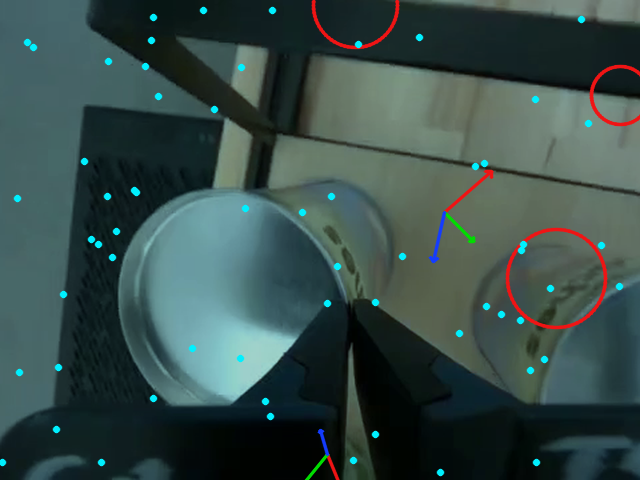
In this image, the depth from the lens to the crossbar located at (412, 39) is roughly 7.4 cm.
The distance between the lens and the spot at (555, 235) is 19.2 cm.
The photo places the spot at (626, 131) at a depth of 22.4 cm.
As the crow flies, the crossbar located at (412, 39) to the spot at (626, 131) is 20.7 cm.
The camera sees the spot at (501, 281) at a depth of 17.3 cm.
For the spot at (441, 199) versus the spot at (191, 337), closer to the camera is the spot at (191, 337).
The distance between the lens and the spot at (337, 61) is 24.6 cm.
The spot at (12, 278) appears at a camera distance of 122.9 cm.
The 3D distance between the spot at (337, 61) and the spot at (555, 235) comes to 14.6 cm.
